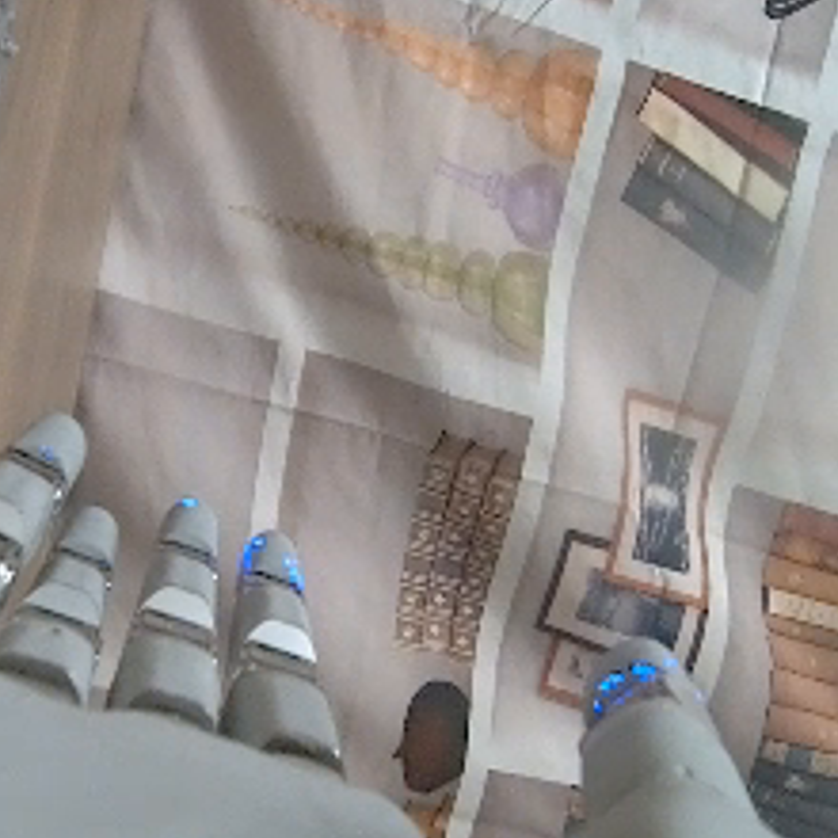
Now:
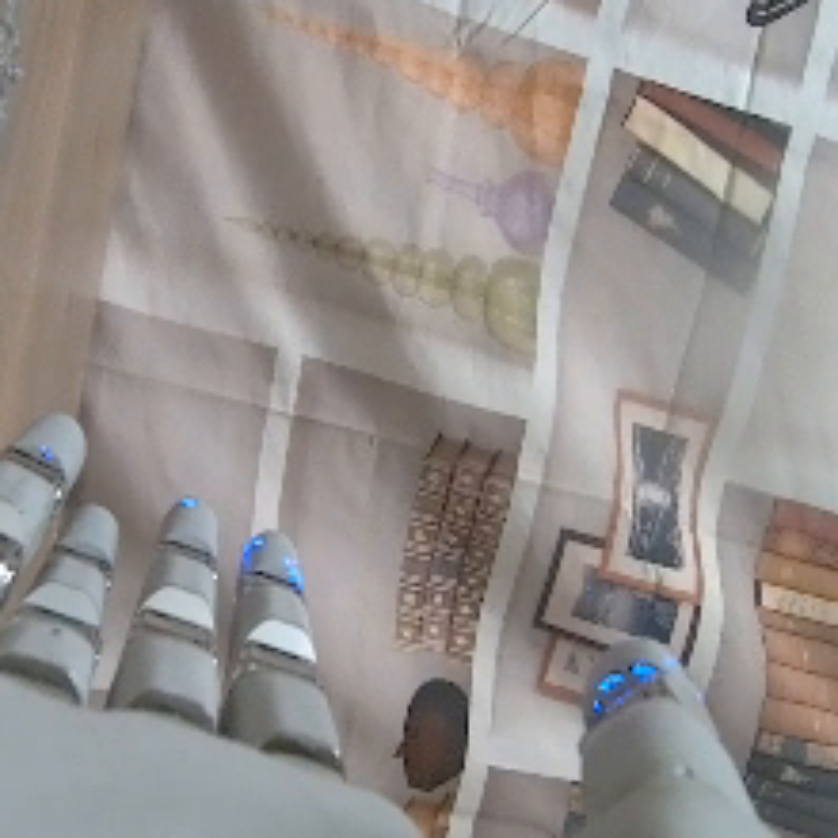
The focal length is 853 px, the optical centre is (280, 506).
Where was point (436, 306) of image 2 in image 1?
[442, 301]
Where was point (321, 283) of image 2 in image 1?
[325, 276]
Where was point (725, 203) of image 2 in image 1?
[740, 200]
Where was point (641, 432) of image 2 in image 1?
[649, 432]
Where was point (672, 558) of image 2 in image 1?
[679, 561]
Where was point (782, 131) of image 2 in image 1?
[800, 127]
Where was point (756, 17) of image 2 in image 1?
[774, 9]
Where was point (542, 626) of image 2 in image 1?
[546, 629]
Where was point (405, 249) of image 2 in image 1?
[411, 242]
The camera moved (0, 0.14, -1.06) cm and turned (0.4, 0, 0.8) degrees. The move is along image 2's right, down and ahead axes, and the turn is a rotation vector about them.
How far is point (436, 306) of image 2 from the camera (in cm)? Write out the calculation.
Match in image 1: (442, 301)
Lens distortion: small, but non-square pixels can throw off triangulation
Depth ~ 52.7 cm
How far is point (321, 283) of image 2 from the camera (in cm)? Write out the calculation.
Match in image 1: (325, 276)
Lens distortion: small, but non-square pixels can throw off triangulation
Depth ~ 52.6 cm
